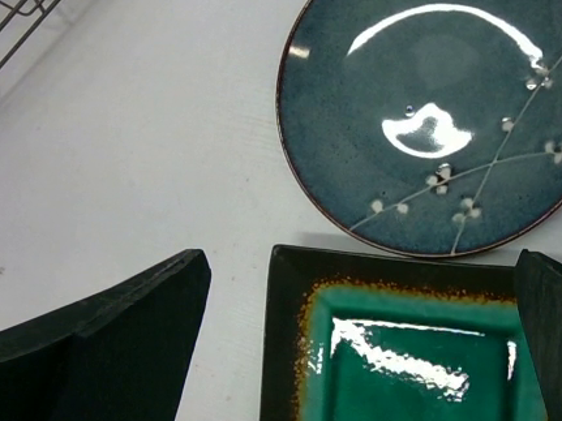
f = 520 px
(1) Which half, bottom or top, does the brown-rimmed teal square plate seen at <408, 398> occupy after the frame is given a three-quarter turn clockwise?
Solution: Top.
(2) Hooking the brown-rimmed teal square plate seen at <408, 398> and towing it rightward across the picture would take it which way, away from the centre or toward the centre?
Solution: Away from the centre.
